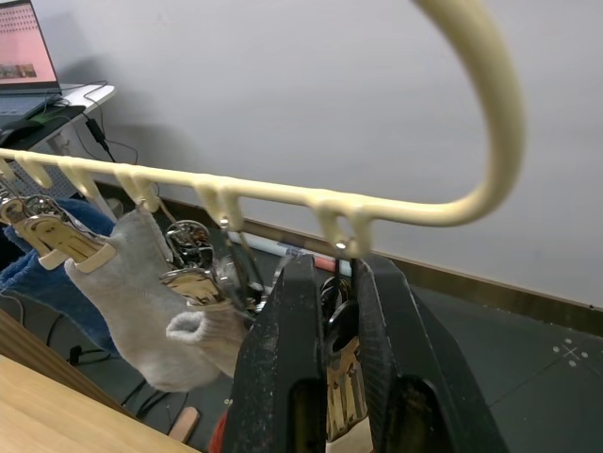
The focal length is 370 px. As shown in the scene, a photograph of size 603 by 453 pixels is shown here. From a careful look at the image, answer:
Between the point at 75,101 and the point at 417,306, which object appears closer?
the point at 417,306

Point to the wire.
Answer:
(282, 196)

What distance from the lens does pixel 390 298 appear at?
75 mm

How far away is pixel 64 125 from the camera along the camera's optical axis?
0.884m

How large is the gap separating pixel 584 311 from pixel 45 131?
1.401 metres

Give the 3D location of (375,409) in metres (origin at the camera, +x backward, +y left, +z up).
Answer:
(-0.068, -0.014, -0.035)

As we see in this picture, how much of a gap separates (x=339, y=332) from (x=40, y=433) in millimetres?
318

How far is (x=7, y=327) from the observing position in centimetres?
45.7

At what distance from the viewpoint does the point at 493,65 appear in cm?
9.2

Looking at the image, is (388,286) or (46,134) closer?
(388,286)

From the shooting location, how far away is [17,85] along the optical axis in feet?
3.393

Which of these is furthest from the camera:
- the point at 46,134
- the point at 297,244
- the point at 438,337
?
the point at 297,244

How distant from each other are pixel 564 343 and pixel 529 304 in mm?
124

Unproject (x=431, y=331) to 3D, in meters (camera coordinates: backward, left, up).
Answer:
(-0.068, -0.024, -0.020)

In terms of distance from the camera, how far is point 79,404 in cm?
29.6

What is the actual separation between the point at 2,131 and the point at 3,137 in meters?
0.026

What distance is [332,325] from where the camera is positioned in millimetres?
92

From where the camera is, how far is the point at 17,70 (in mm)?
1011
